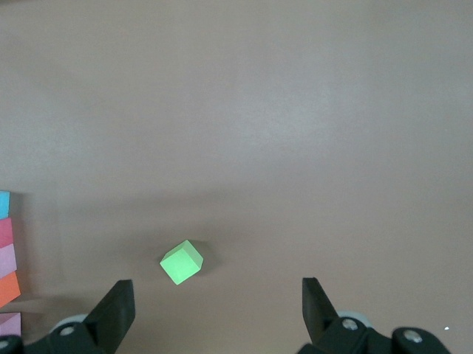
> Measure how far the pink block @ 12,324 and the green cube @ 182,261 are from each other. Answer in millimetres.
430
> Determine whether the green cube is narrower than 33 millimeters.
No.
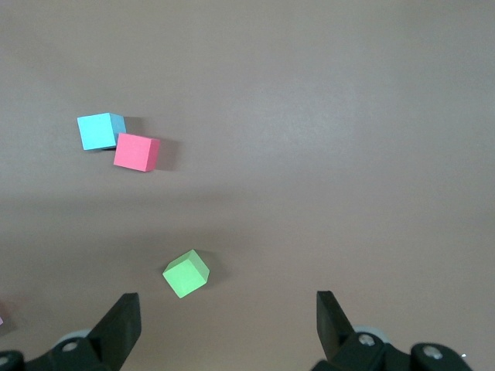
> Measure how far the green cube @ 186,273 and the pink block @ 136,152 are from each other. Answer in millimetres.
241
> Determine whether the pink block @ 136,152 is narrower than 110 millimeters.
Yes.
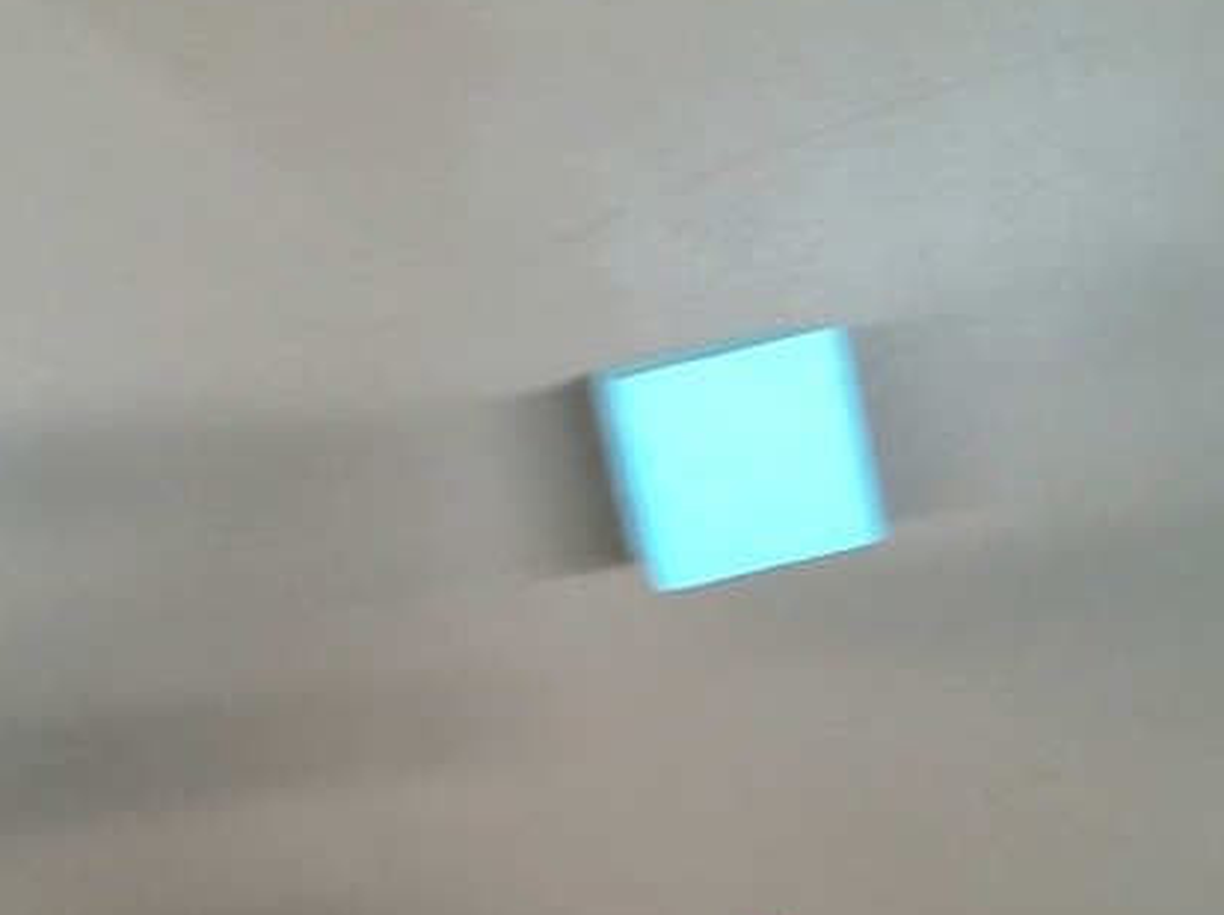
> Determine whether the light blue block is narrower than 28 millimeters.
No.
